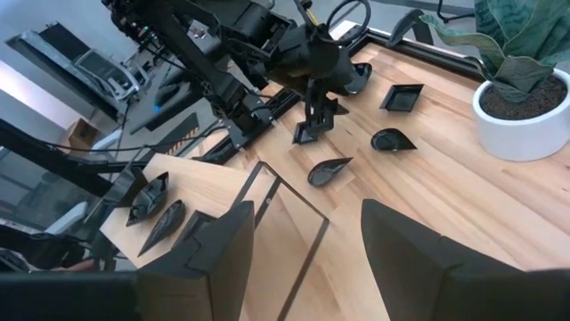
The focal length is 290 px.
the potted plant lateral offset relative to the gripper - Right 8.5 in.
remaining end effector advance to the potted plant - 7.9 in.
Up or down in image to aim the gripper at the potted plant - Up.
